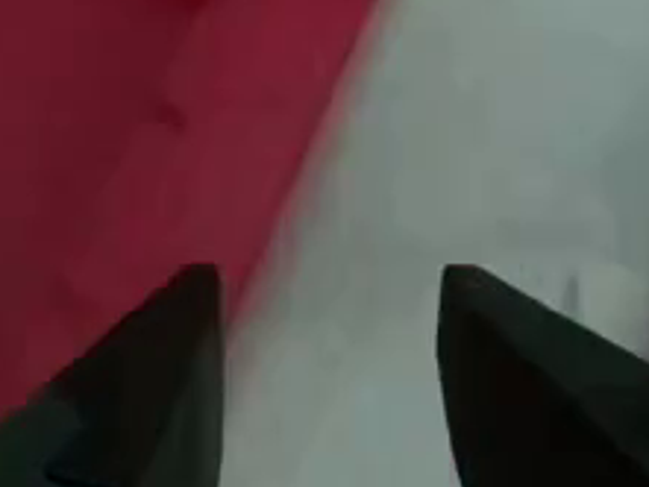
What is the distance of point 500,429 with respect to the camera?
0.296 ft

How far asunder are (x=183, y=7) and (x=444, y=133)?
0.127 metres

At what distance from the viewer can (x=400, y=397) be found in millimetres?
370

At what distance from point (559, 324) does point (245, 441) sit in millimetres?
272

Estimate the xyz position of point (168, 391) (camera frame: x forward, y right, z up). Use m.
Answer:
(0.074, -0.012, -0.011)

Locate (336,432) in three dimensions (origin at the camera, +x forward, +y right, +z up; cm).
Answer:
(35.9, 0.4, -6.9)

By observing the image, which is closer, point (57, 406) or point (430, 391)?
point (57, 406)

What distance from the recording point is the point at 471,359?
0.315 feet

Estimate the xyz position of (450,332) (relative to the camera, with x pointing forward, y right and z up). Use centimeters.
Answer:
(10.3, 1.3, -0.9)

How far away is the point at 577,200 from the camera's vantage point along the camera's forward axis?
42.5 cm

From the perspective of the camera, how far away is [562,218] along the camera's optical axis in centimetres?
41.9

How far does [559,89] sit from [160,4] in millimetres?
191

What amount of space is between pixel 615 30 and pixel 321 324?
8.72 inches

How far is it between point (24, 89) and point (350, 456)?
185mm

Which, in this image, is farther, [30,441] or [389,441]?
[389,441]

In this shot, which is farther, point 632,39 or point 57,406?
point 632,39

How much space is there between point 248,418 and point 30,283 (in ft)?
0.303

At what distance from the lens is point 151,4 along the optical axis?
1.253ft

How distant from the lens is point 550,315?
0.093 m

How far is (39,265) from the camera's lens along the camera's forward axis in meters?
0.336

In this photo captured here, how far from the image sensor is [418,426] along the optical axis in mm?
367
